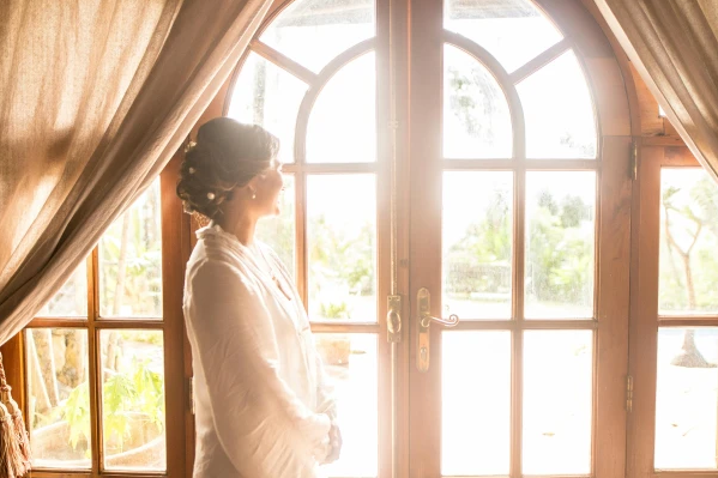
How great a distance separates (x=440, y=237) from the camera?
5.22 ft

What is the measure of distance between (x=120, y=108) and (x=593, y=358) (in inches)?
66.9

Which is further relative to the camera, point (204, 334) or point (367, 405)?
point (367, 405)

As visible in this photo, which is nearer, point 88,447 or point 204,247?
point 204,247

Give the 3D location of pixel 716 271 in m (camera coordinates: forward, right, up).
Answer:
(1.58, 1.21, -0.11)

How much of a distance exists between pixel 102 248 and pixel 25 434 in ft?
2.01

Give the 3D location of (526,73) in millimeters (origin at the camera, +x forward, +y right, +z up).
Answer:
(1614, 568, 557)

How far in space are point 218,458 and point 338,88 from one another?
1.18 m

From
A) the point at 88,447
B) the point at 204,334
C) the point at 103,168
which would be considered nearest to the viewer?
the point at 204,334

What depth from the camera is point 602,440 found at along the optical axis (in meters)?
1.58

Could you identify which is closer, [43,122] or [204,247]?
[204,247]

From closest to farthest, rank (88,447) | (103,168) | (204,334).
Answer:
1. (204,334)
2. (103,168)
3. (88,447)

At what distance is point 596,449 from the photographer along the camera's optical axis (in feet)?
5.19

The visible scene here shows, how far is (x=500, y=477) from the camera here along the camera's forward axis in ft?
5.25

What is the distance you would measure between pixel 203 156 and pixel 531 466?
1.46m

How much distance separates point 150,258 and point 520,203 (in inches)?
50.0

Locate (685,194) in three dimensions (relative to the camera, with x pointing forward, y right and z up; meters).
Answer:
(1.58, 1.10, 0.15)

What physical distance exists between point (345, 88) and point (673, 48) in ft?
3.20

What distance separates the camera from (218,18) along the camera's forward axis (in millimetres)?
1416

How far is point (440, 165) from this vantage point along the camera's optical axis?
159 cm

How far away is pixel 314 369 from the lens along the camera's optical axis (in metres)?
1.37

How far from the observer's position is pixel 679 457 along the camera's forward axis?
1.59 m

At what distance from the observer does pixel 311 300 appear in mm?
1636
